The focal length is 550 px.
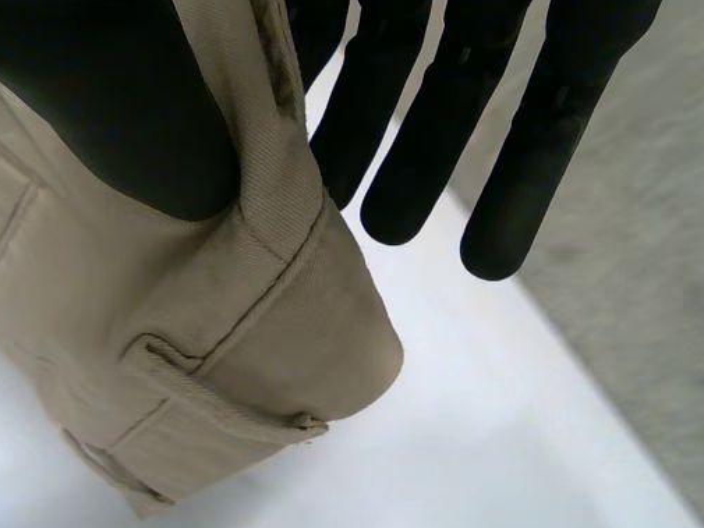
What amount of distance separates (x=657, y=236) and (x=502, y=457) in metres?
0.324

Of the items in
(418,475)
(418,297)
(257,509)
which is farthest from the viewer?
(418,297)

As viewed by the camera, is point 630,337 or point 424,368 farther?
point 630,337

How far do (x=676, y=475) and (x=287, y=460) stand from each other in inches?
21.05

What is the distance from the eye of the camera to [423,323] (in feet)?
1.802

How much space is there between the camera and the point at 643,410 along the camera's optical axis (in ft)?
2.227

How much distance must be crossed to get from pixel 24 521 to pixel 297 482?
0.532 ft

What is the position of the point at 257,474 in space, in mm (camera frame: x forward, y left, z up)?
(351, 61, -136)

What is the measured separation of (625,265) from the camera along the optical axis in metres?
0.661

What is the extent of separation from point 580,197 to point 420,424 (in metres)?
0.376

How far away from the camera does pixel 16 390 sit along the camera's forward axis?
293mm

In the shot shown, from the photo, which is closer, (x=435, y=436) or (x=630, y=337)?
(x=435, y=436)

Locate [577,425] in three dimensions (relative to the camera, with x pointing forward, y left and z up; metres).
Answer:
(0.616, -0.247, -0.178)

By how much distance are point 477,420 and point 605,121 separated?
1.247ft

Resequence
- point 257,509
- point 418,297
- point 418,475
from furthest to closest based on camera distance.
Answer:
point 418,297 > point 418,475 > point 257,509

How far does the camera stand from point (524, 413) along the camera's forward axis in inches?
22.11

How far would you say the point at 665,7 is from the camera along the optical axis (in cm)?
59.0

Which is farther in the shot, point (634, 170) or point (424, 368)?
point (634, 170)

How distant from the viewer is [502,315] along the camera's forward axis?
661 millimetres

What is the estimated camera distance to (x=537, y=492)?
0.497m

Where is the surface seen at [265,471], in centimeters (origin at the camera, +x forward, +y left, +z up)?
(35.5, 5.6, -13.5)

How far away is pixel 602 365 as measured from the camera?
2.289ft

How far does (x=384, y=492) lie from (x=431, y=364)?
148 mm
